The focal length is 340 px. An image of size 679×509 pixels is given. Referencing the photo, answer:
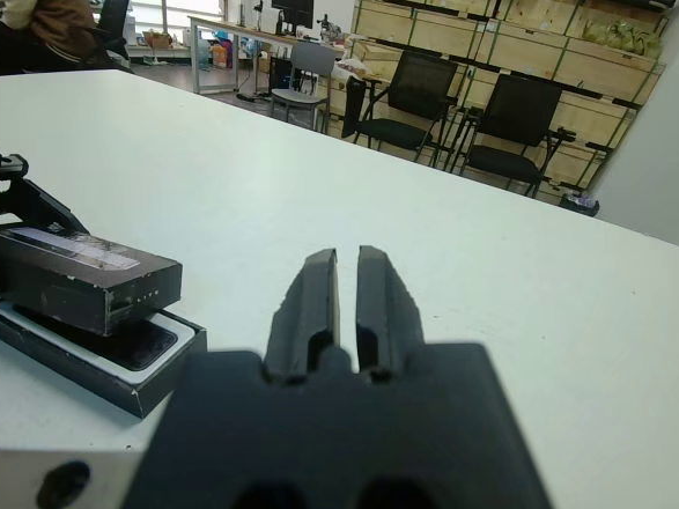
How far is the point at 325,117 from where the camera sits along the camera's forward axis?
267.9cm

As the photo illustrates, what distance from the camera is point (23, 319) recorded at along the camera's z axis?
0.176m

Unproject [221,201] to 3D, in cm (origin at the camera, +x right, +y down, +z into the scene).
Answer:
(-12.9, -5.7, 38.2)

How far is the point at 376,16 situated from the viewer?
262.6 cm

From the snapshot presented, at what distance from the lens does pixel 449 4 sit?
243.4 cm

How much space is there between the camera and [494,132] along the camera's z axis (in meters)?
2.231

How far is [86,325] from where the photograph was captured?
164 mm

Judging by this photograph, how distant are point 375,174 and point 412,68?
2115 millimetres

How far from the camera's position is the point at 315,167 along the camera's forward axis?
545 millimetres

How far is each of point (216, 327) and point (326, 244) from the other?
0.149 metres

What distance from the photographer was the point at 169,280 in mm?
192

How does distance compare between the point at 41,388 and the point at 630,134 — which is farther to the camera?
the point at 630,134

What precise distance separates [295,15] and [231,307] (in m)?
3.903

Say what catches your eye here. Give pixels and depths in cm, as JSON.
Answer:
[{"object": "person", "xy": [46, 13], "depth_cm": 163.2}]

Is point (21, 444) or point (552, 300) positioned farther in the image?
point (552, 300)

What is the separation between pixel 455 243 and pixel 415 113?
2.209 metres

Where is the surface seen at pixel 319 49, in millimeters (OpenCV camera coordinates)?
(-138, -1447, 2487)

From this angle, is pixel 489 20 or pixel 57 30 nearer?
pixel 57 30
